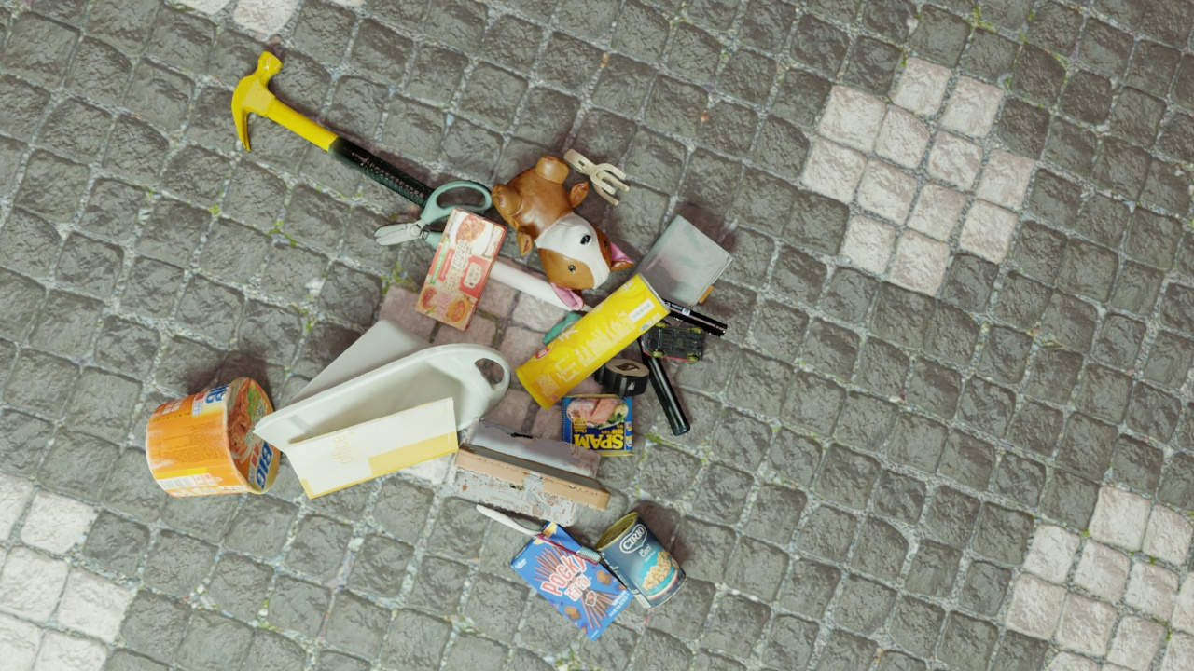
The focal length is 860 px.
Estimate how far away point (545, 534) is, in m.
1.149
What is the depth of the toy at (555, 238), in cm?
115.6
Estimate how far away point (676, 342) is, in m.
1.172
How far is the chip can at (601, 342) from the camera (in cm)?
113.9
